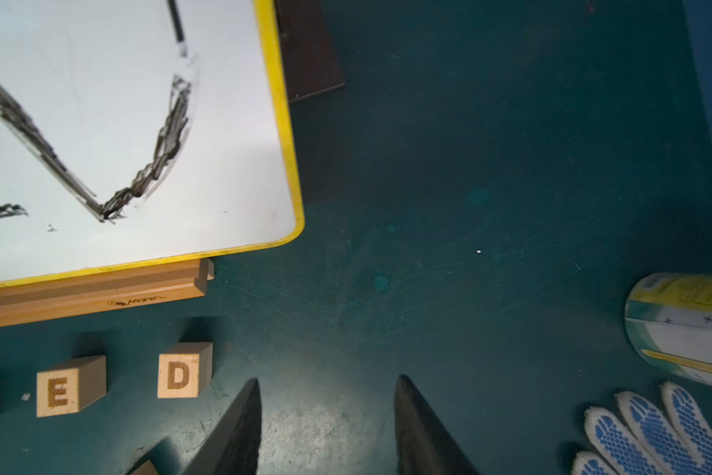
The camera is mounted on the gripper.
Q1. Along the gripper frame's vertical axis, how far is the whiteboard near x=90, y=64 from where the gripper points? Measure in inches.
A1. Up: 3.8 inches

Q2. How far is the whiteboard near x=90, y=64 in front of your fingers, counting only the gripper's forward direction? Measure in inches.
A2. 1.8 inches

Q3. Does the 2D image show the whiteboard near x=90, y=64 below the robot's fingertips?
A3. No

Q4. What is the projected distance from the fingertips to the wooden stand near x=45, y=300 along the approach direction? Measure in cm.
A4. 8.9 centimetres

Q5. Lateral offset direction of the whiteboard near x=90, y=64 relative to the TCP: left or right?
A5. Left

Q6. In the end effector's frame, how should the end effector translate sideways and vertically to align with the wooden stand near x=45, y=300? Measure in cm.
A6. Left: 18.9 centimetres, down: 2.8 centimetres

